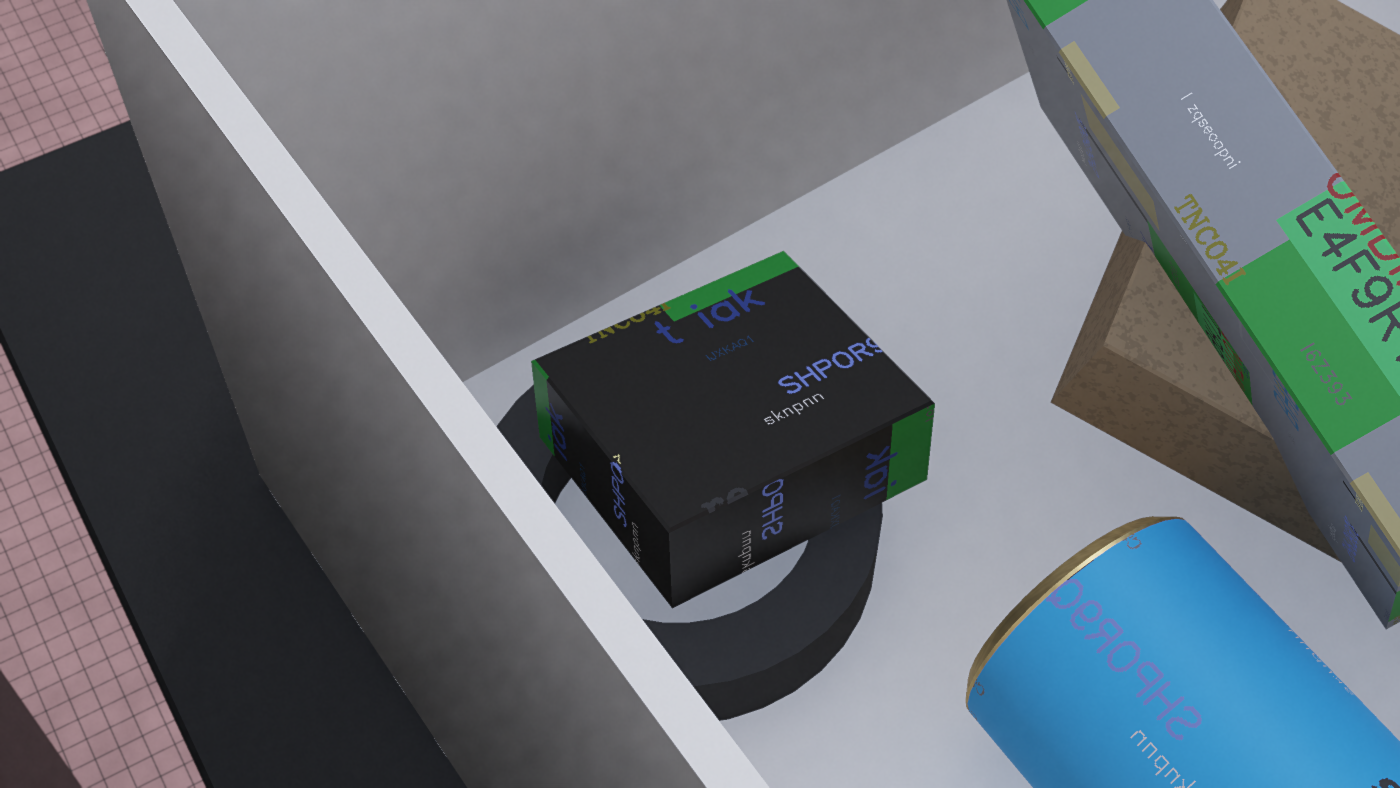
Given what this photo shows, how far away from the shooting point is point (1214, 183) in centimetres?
42.6

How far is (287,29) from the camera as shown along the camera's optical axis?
43.0cm

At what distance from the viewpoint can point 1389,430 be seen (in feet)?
1.315

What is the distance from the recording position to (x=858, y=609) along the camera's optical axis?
520 mm

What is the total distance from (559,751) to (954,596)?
20.0 centimetres

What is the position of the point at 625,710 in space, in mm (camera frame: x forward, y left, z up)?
(293, 11, -49)

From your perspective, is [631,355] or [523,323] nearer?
[631,355]

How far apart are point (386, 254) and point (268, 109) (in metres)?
0.073

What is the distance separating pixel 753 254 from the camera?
60.1 cm

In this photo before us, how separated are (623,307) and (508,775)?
19.6cm

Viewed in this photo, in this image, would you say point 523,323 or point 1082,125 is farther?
point 523,323

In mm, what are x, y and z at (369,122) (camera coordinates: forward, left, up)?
(468, 81, 67)

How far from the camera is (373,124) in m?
0.469

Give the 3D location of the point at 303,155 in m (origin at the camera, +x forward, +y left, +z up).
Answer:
(0.462, 0.096, 0.058)

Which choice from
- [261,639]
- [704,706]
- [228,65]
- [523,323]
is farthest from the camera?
[523,323]

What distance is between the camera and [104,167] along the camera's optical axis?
0.629m

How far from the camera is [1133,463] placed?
55.8 centimetres

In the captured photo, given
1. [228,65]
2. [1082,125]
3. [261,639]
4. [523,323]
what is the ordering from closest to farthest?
1. [228,65]
2. [1082,125]
3. [261,639]
4. [523,323]

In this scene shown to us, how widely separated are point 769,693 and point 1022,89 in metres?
0.243

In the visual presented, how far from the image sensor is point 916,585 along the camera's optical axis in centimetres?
53.5

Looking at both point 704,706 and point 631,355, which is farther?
point 631,355

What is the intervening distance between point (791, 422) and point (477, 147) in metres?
0.110

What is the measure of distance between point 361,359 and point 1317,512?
0.259 metres
